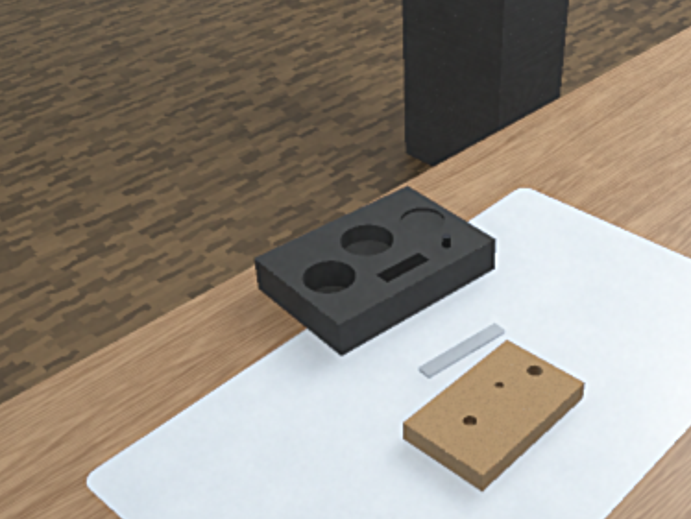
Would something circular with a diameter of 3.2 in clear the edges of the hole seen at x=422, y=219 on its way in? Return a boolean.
False
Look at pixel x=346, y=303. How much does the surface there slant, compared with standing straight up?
Roughly 90°.
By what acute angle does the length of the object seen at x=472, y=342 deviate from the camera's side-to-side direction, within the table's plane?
Roughly 37°.
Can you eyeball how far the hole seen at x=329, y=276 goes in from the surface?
Roughly 1.2 in.
